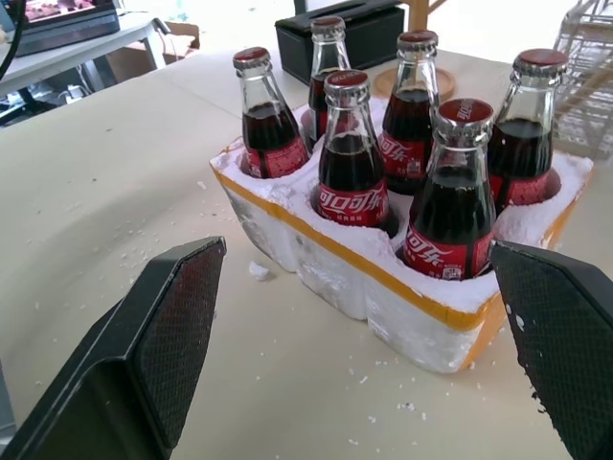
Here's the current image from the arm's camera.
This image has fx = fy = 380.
For this image, determine the depth of the crate near <384, 279>.
Answer:
The camera is separated from the crate near <384, 279> by 219 mm.
From where this photo was taken, how far away is the cola bottles near <351, 169>?
Answer:
The cola bottles near <351, 169> has a depth from the camera of 235 mm.
Please verify whether the lens is less than 100 mm from the spot at <322, 163>.
Answer:
no
